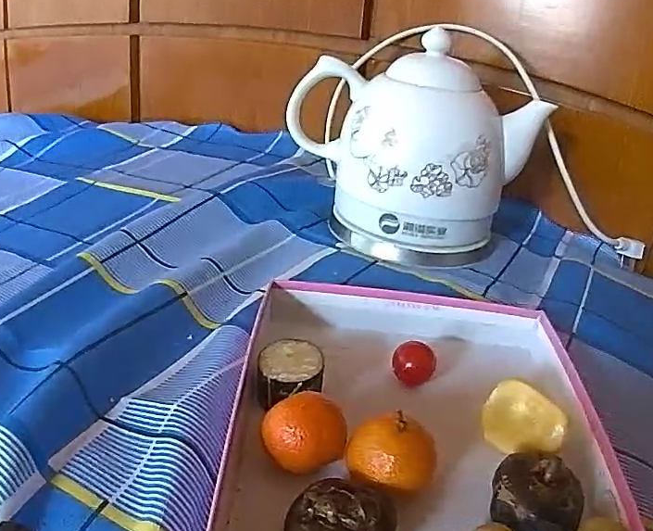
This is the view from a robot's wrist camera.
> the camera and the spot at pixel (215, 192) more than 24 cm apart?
yes
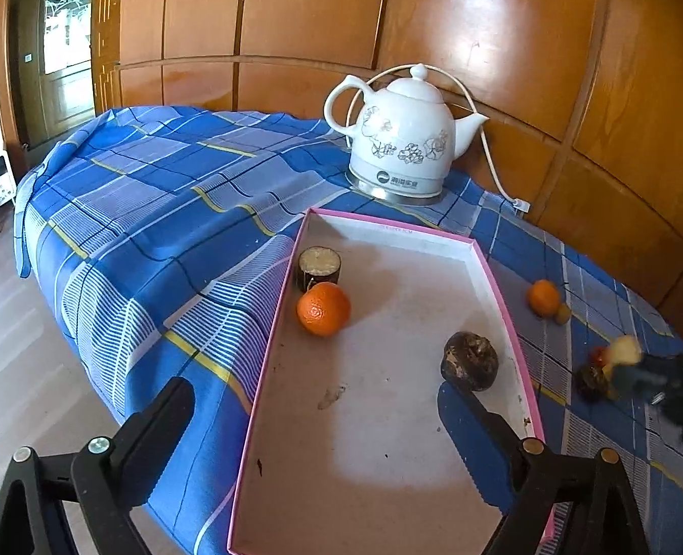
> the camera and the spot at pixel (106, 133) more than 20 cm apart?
yes
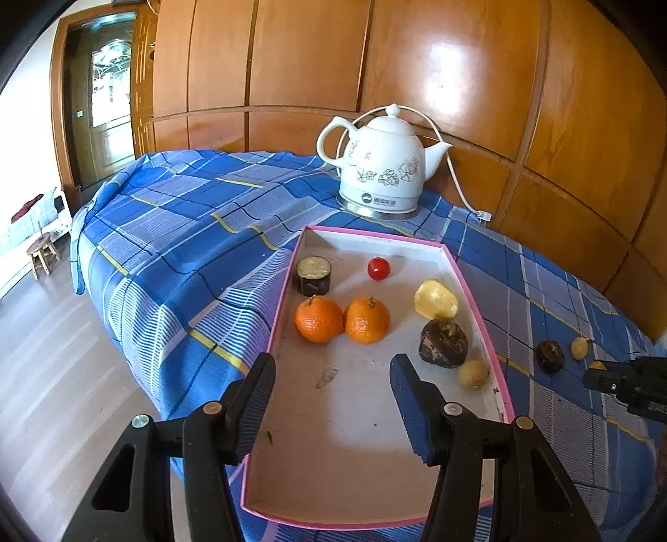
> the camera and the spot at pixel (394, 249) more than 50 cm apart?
no
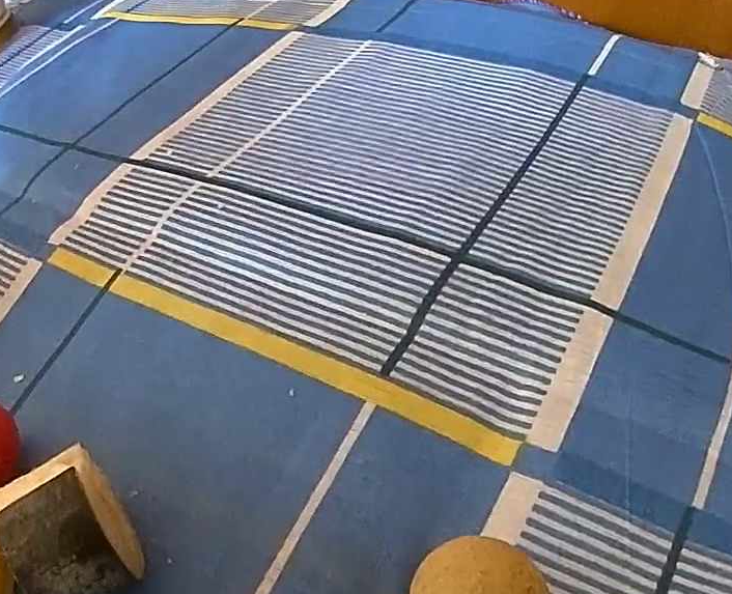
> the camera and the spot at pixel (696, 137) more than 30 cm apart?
no
